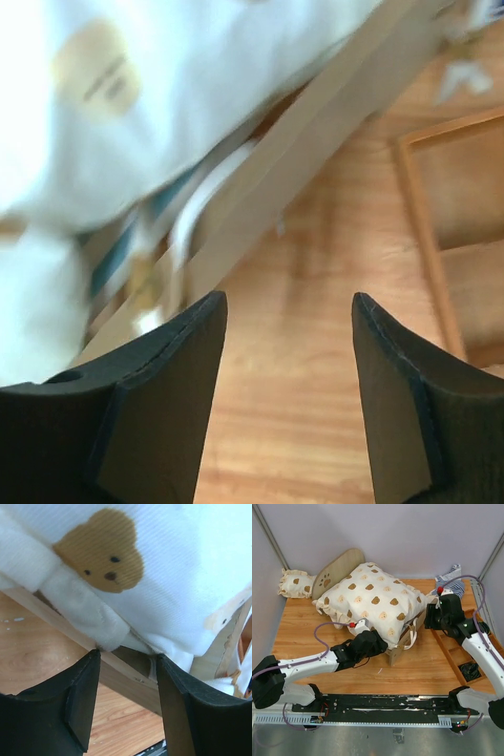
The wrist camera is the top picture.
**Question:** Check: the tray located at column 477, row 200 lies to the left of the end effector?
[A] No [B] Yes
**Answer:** A

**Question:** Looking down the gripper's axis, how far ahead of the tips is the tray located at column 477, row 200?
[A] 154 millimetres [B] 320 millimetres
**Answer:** A

